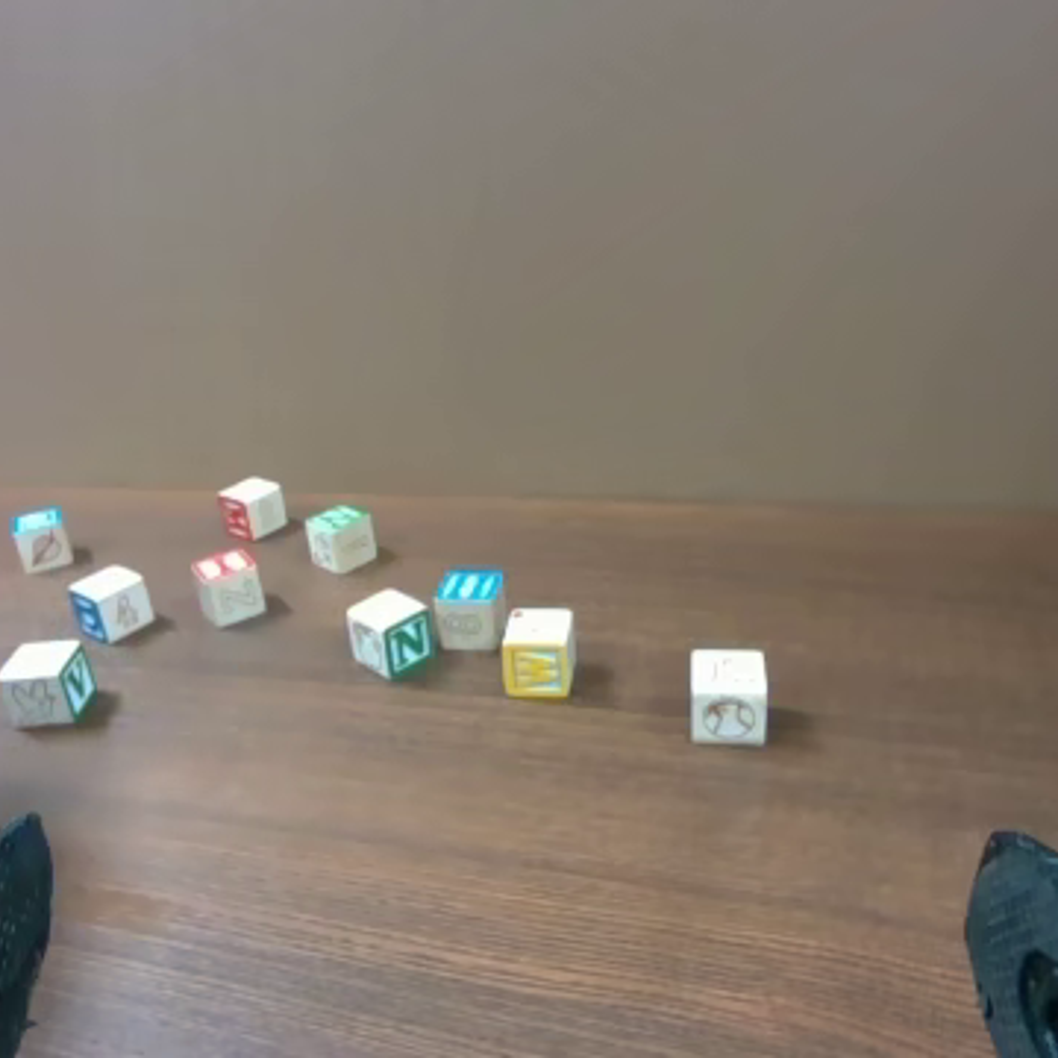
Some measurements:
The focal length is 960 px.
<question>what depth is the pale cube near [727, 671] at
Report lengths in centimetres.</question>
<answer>39.8 centimetres</answer>
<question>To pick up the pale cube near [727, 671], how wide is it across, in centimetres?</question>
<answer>3.0 centimetres</answer>
